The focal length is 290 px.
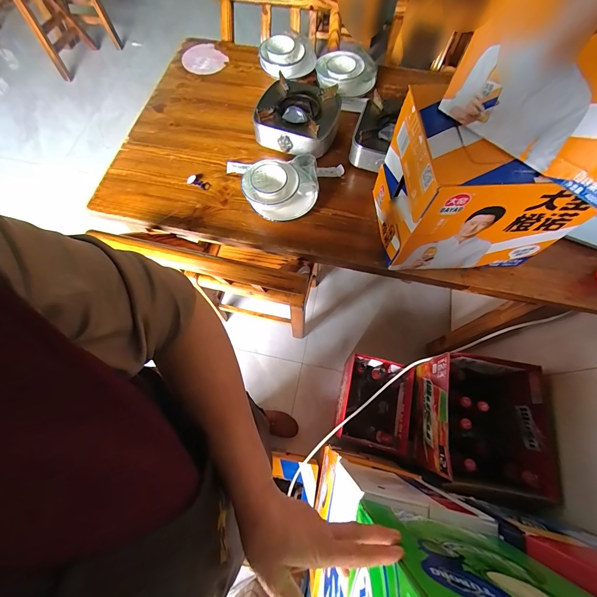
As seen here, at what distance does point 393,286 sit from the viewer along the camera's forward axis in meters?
1.387

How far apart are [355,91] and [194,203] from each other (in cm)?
52.0

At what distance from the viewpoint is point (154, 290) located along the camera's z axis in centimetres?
25.8

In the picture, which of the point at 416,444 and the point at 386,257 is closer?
the point at 386,257

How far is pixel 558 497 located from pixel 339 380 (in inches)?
27.02

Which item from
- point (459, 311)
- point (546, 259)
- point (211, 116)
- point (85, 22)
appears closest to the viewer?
point (546, 259)

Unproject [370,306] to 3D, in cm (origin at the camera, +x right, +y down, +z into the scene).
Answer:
(32.0, 3.6, 129.8)

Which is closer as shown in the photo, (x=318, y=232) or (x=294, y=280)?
(x=294, y=280)

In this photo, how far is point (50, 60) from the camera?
1.732 metres

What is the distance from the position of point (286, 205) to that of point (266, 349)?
0.841 meters

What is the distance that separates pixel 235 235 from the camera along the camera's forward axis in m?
0.651

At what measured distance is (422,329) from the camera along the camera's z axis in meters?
1.365

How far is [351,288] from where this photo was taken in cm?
136.4

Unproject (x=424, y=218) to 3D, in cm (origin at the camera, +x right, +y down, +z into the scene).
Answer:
(19.2, -12.2, 44.7)

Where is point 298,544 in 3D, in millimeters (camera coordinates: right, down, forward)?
(0, 225, 269)

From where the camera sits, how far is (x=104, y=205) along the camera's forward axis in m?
0.672

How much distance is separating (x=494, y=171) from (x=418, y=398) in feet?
2.499

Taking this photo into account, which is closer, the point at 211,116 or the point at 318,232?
the point at 318,232

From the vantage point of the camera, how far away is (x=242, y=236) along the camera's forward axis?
0.651m

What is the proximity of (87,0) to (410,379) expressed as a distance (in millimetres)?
2516

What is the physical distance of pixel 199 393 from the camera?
0.285 meters

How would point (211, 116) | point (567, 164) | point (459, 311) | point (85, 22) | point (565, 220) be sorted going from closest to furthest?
point (567, 164)
point (565, 220)
point (211, 116)
point (459, 311)
point (85, 22)

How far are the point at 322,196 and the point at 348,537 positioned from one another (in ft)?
1.958
